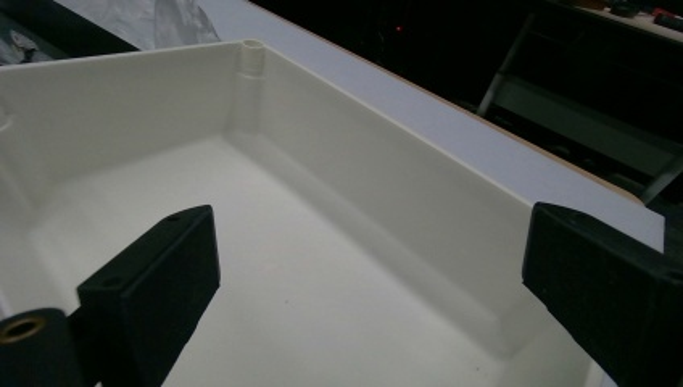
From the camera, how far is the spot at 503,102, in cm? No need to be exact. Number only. 173
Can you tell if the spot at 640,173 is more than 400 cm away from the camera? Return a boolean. false
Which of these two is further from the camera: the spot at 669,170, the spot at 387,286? spot at 669,170
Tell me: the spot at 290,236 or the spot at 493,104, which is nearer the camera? spot at 290,236
